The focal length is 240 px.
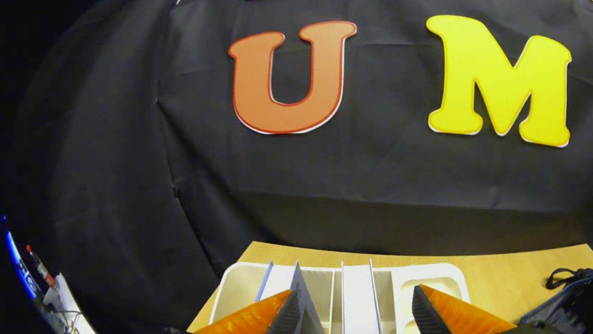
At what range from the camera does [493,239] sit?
0.37 m

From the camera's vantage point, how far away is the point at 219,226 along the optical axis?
2.246ft

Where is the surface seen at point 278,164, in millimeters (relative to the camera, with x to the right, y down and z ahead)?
(-42, -6, 537)

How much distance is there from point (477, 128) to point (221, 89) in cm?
58.4

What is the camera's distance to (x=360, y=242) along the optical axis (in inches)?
20.40

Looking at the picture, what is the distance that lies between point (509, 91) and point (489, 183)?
0.23 meters

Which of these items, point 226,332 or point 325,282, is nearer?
point 226,332

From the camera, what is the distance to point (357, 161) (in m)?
0.47

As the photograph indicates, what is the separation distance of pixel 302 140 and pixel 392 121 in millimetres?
195

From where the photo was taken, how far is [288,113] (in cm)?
49.7

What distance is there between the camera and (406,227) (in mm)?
455

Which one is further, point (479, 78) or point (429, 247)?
point (429, 247)

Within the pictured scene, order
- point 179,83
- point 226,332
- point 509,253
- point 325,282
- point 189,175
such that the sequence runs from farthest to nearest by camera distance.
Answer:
1. point 189,175
2. point 179,83
3. point 509,253
4. point 325,282
5. point 226,332

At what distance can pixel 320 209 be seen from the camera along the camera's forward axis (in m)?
0.52

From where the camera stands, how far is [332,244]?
55.3 cm

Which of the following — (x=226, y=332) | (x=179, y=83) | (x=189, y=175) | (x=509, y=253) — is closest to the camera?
(x=226, y=332)

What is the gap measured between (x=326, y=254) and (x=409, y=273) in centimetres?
32.6

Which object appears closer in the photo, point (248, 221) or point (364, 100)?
point (364, 100)

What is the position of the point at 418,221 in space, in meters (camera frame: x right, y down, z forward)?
(0.265, 0.134, 0.437)

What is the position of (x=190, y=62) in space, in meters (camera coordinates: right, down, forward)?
(-0.310, -0.327, 0.527)

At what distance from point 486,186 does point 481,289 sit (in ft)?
0.86

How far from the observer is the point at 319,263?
1.693 ft

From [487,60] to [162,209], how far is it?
0.93 metres
